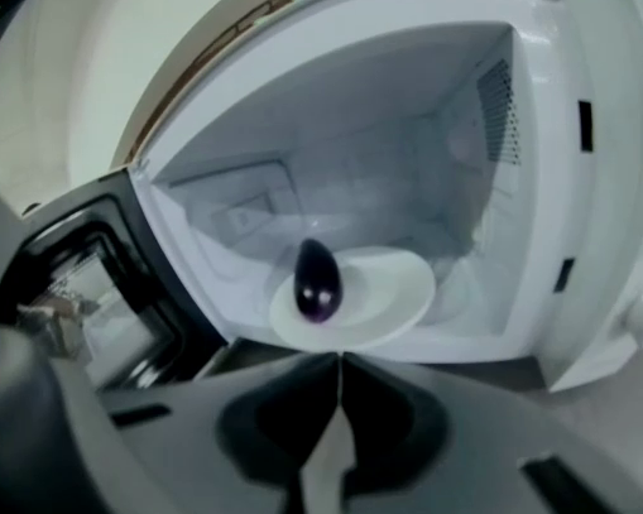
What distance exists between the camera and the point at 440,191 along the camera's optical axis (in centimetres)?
25.0

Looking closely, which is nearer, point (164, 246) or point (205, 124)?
point (205, 124)

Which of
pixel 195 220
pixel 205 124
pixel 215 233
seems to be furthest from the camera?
pixel 215 233

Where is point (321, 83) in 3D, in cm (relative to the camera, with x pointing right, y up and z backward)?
(-0.2, 9.2, -8.1)

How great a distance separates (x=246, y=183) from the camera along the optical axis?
0.941ft

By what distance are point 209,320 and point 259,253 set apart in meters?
0.130

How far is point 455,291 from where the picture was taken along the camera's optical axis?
5.76 inches

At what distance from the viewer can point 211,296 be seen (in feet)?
0.707

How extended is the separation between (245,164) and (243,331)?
23.4 cm

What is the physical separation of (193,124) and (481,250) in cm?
23.4

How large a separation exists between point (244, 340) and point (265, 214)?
0.219 meters

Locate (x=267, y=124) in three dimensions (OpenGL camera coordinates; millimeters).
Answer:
(-44, 102, -130)

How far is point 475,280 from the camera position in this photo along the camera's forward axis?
0.145 metres

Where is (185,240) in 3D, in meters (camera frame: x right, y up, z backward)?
(-0.154, 0.019, -0.193)

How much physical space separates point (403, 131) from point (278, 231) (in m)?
0.273

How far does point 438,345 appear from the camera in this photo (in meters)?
0.121

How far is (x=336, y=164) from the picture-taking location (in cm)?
31.5

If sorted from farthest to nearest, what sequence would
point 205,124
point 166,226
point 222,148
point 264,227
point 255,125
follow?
1. point 264,227
2. point 166,226
3. point 222,148
4. point 255,125
5. point 205,124

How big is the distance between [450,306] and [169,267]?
284 millimetres

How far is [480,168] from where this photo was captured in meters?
0.108

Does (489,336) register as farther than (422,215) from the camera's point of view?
No

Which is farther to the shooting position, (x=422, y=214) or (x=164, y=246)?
(x=422, y=214)

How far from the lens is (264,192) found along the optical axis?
1.074ft
